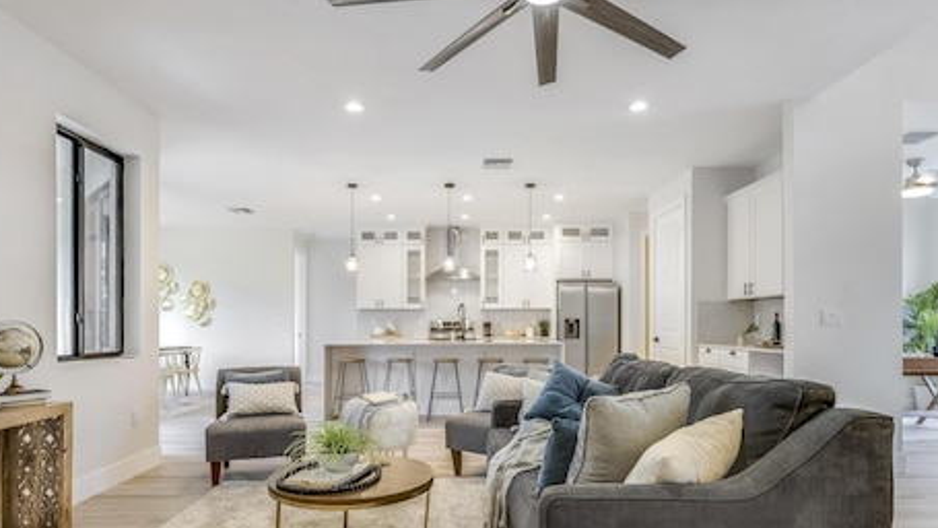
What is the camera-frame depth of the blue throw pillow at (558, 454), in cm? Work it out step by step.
Opposite edges: (559, 418), (541, 491)
True size parallel to the image plane ~ 26.3 cm
Size in pixels = sqrt((559 - 541)**2 + (491 - 418)**2) = 75 px
Focal length ~ 600 px
Distance from the camera = focal length * true size / size in pixels = 600 * 26.3 / 75 = 210.4 cm
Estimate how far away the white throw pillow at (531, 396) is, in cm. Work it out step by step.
Opposite edges: (526, 377), (523, 419)
True size parallel to the image plane ~ 29.2 cm
Size in pixels = sqrt((526 - 523)**2 + (419 - 377)**2) = 42 px
Distance from the camera = focal length * true size / size in pixels = 600 * 29.2 / 42 = 417.1 cm
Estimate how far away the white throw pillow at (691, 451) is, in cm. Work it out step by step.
Opposite edges: (624, 481), (742, 438)
True size parallel to the image plane ~ 36.4 cm
Size in pixels = sqrt((742 - 624)**2 + (481 - 438)**2) = 126 px
Distance from the camera = focal length * true size / size in pixels = 600 * 36.4 / 126 = 173.3 cm
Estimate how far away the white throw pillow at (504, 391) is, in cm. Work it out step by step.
Opposite edges: (474, 409), (527, 378)
True size parallel to the image plane ~ 46.0 cm
Size in pixels = sqrt((527 - 474)**2 + (409 - 378)**2) = 61 px
Distance from the camera = focal length * true size / size in pixels = 600 * 46.0 / 61 = 452.5 cm
